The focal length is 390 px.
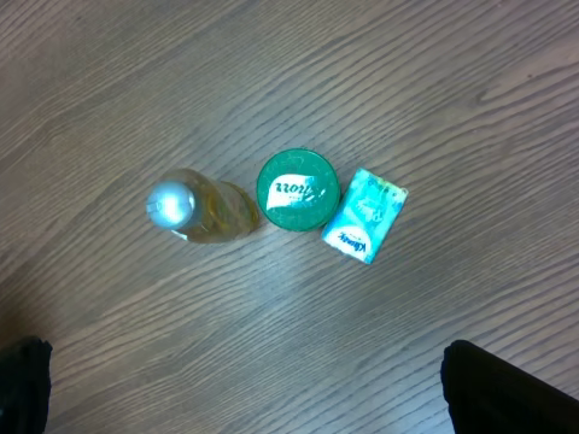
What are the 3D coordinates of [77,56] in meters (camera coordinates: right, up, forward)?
(-0.237, 0.180, 0.416)

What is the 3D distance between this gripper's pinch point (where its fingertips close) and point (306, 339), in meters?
0.307

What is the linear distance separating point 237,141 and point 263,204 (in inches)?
4.64

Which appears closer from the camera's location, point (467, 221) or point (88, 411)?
point (467, 221)

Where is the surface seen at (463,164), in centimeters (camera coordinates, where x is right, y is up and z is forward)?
(16.0, 4.9, 37.6)

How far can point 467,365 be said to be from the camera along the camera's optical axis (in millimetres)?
88

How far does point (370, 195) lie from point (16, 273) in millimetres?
399

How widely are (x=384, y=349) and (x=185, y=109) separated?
31.2 centimetres

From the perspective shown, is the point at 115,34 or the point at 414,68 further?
the point at 115,34

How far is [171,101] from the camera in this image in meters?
0.404

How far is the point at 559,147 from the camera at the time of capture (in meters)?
0.369

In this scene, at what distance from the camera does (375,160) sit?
0.384m

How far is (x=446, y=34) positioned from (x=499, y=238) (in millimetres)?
196

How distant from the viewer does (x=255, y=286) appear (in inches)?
15.50

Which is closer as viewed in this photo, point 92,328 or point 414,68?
point 414,68

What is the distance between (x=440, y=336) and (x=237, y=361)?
19.8cm

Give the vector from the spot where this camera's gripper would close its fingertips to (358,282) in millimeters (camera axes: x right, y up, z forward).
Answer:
(74, -29, 289)

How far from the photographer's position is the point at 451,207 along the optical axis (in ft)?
1.236

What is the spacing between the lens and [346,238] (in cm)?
36.0

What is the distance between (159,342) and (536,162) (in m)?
0.404

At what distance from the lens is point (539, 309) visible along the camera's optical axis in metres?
0.369

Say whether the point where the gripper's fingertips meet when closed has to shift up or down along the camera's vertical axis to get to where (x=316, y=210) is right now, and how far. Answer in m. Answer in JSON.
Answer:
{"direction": "up", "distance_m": 0.040}

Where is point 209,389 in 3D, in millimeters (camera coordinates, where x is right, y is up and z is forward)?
(-83, -179, 397)

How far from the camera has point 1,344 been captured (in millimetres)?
421

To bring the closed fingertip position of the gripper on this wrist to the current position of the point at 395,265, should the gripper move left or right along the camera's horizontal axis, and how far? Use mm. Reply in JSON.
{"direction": "right", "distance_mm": 107}
